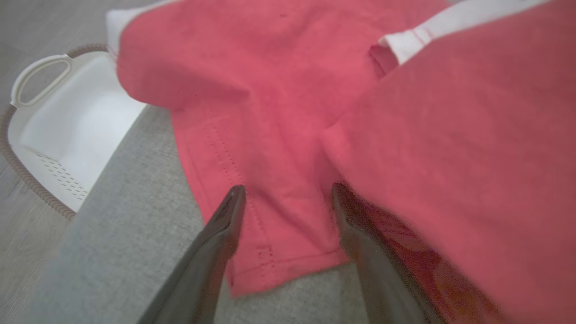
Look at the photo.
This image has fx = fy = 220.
The white plastic basket near (68, 121) sits three hundred sixty-three millimetres from the camera.
The camera sees the surface at (76, 87) at a depth of three hundred sixty-five millimetres.
Measured from the camera, the closer of the grey woven sofa cushion near (104, 234) and the surface at (93, 127) is the grey woven sofa cushion near (104, 234).
Checking the surface at (348, 209) against the surface at (147, 190), the farther from the camera turns out to be the surface at (147, 190).
In the comparison between the surface at (312, 310) and the surface at (149, 144), the closer to the camera is the surface at (312, 310).
The camera sees the surface at (116, 288) at a depth of ninety-six millimetres.
